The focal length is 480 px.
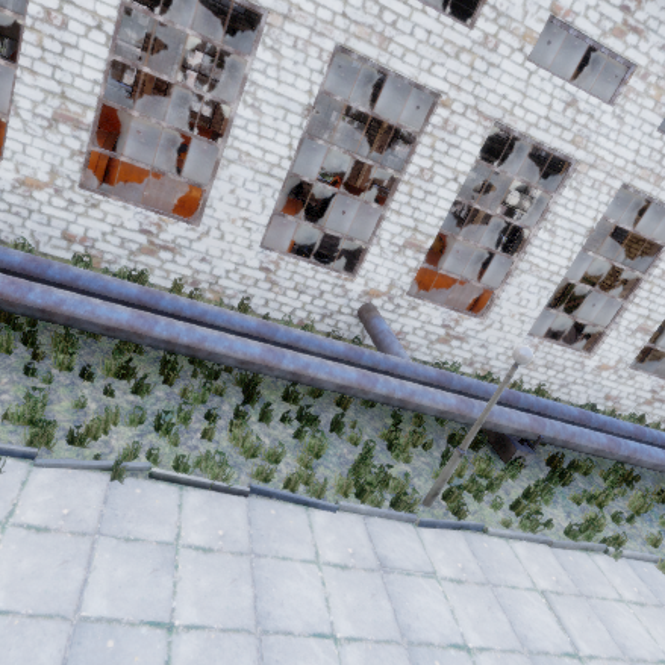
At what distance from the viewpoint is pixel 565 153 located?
13.1 meters

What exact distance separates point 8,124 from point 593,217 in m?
15.2

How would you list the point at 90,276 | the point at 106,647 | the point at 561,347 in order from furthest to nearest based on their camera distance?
the point at 561,347 → the point at 90,276 → the point at 106,647

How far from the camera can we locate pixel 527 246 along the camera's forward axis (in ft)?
47.1

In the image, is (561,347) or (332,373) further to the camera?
(561,347)

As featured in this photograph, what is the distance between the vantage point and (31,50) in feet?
30.4

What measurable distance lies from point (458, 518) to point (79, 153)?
36.1 feet

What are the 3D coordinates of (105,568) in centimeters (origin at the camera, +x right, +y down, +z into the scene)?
(-263, 270, 561)

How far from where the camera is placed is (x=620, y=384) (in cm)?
1781

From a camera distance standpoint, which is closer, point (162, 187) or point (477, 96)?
point (477, 96)

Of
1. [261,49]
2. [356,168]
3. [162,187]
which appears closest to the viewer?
[261,49]

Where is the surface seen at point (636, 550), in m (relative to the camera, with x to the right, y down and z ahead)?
(6.35, 4.53, 10.98)

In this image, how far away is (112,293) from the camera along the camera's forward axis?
28.6 feet

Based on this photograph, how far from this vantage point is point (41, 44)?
926 cm

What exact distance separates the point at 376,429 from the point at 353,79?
22935mm

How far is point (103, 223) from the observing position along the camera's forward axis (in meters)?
11.3

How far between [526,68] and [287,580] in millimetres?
12201

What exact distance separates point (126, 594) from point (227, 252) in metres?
8.48

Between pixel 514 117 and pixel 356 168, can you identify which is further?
pixel 356 168

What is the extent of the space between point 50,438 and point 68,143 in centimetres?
701

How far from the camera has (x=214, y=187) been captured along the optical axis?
11.4m

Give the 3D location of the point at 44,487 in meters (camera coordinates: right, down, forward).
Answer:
(-3.71, 1.97, 6.15)

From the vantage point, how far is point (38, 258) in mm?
8352
